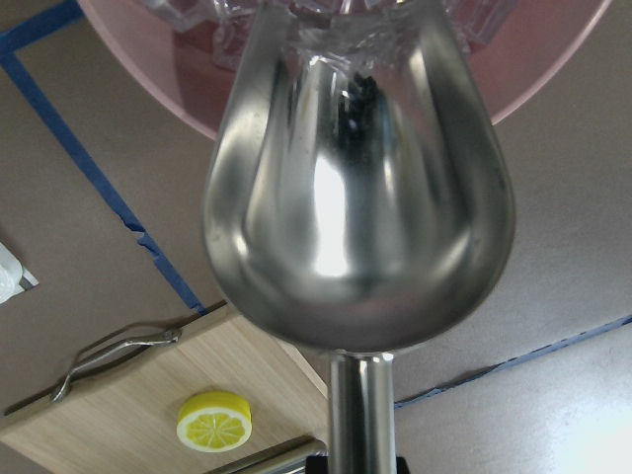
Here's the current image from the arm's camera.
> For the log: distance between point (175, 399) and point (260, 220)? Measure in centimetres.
Roughly 30.0 centimetres in a straight line.
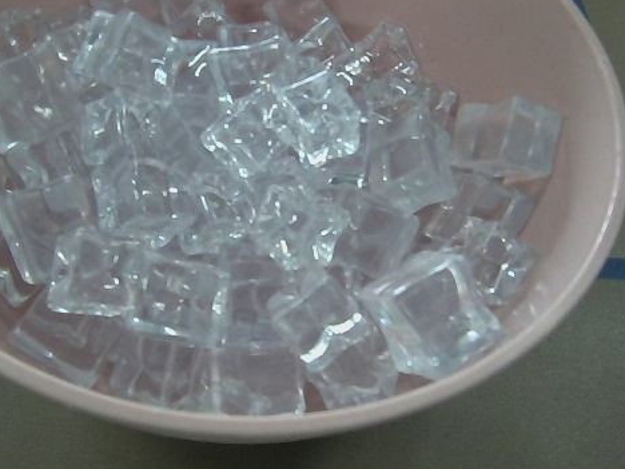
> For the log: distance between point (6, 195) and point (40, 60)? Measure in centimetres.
Roughly 4.6 centimetres in a straight line.
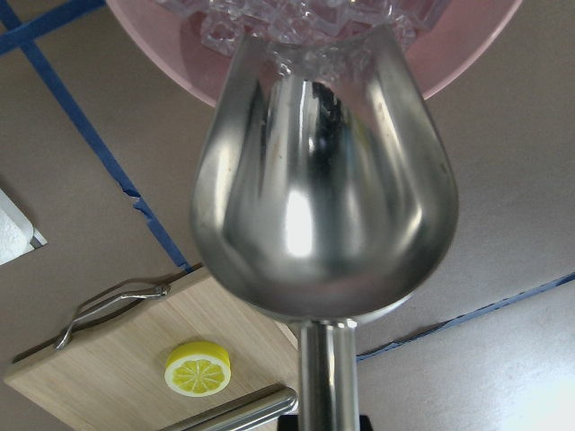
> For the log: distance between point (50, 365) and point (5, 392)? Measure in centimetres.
Roughly 8.4 centimetres in a straight line.
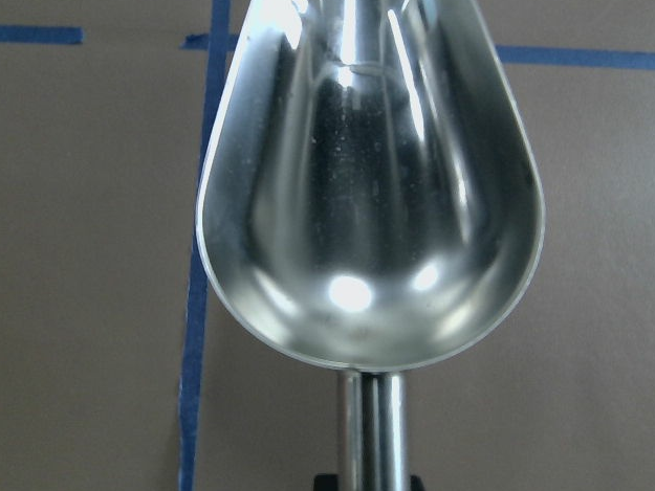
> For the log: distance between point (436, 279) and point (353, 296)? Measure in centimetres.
Roughly 2.6 centimetres in a straight line.
